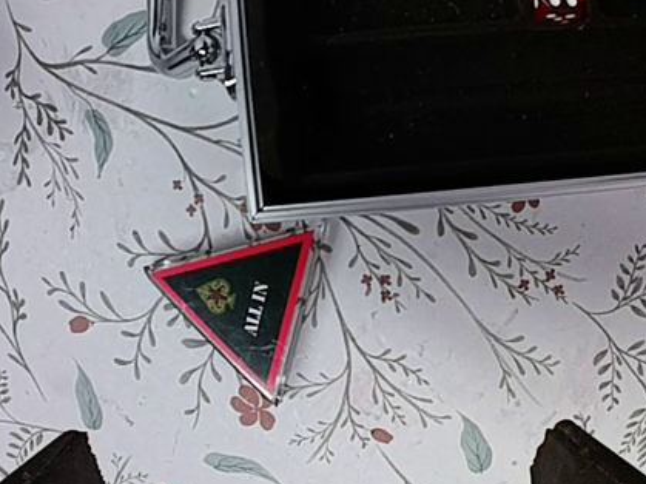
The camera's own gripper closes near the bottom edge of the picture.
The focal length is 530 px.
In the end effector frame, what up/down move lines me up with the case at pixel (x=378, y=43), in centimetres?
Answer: Up by 6.2 cm.
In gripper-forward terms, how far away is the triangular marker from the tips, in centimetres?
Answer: 8.1 cm.
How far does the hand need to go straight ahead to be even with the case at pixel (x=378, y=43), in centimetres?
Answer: 10.0 cm.
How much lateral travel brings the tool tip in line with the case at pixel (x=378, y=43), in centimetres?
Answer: Right by 2.0 cm.
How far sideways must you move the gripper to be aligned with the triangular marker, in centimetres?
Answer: Left by 2.5 cm.
